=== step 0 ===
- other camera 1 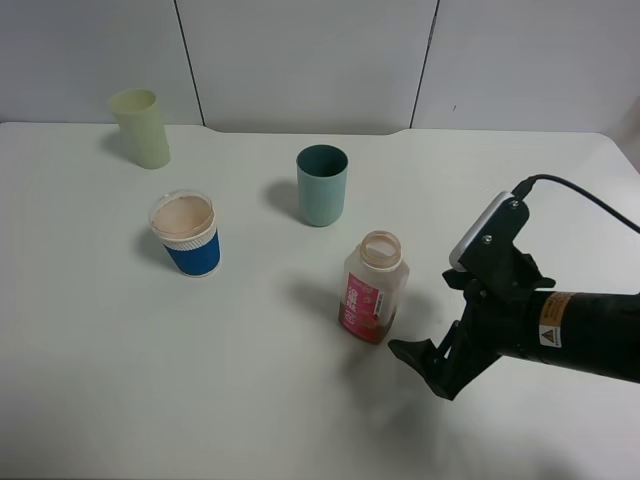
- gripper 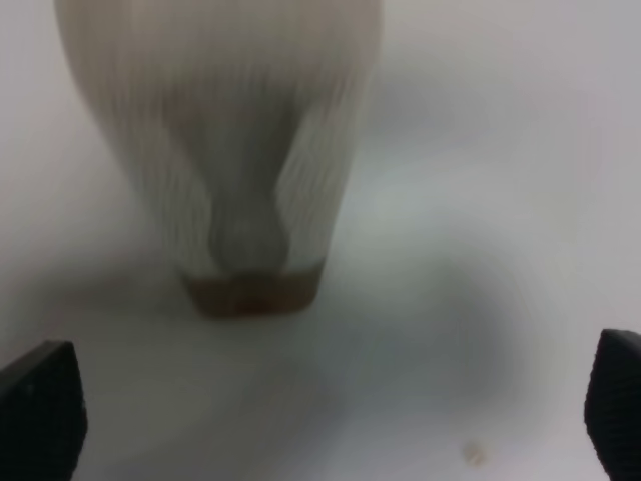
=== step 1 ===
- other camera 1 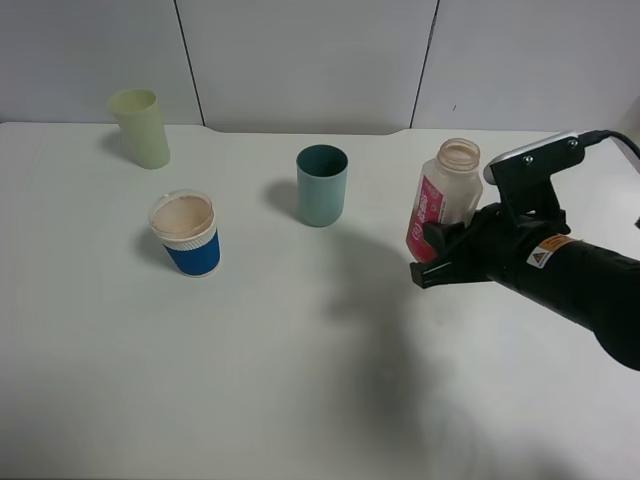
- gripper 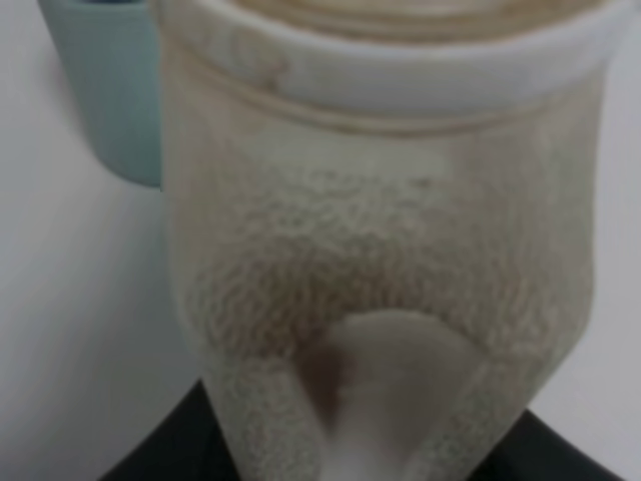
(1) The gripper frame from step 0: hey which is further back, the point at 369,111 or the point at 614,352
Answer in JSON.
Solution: {"estimate": "point at 369,111"}
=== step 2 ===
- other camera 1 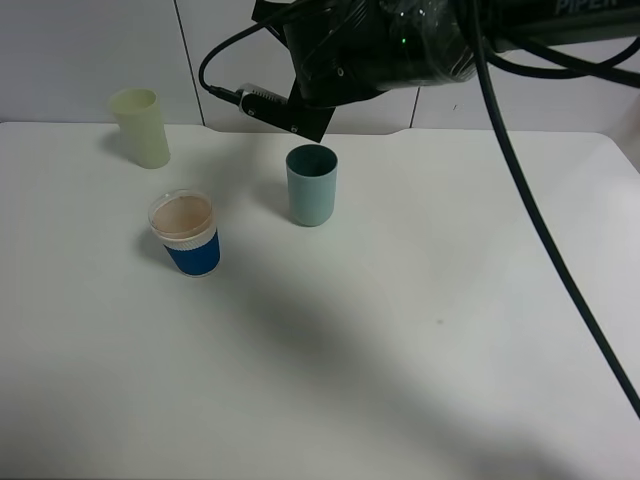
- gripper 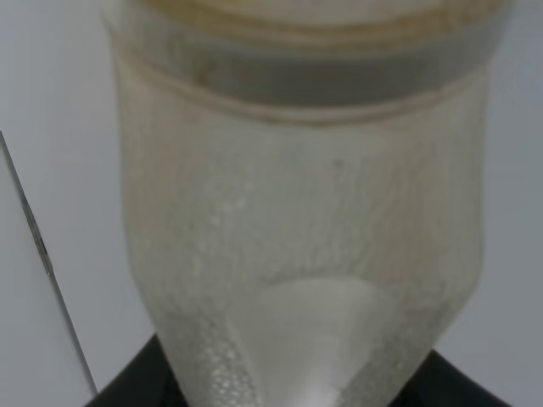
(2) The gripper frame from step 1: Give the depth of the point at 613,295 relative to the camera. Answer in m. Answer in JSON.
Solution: {"estimate_m": 0.254}
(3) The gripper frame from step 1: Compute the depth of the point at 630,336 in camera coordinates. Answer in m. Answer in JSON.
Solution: {"estimate_m": 0.245}
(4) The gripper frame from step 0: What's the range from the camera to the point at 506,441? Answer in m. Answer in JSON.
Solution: {"estimate_m": 0.180}
